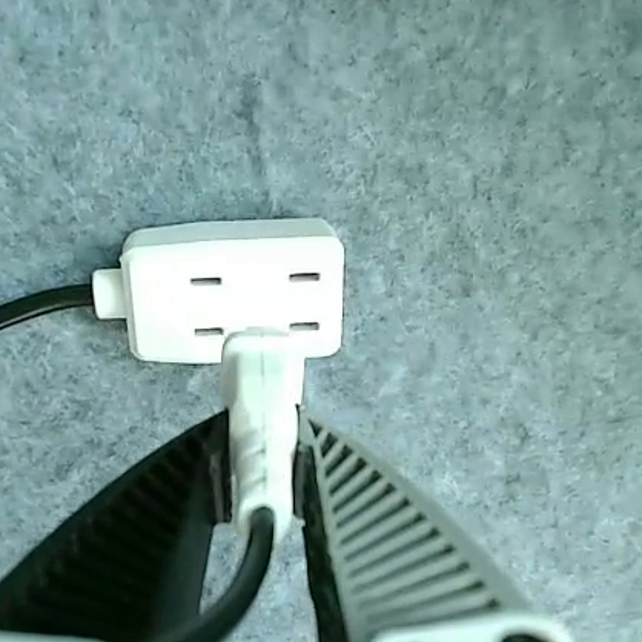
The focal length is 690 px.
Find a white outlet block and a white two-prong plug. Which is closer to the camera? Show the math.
White outlet block: at (234, 277), depth ≈ 15.1 cm
White two-prong plug: at (258, 377), depth ≈ 12.1 cm
Comparison: 12.1 < 15.1
Closer to the camera: white two-prong plug
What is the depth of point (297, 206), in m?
0.17
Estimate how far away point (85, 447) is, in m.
0.18
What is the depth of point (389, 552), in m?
0.09
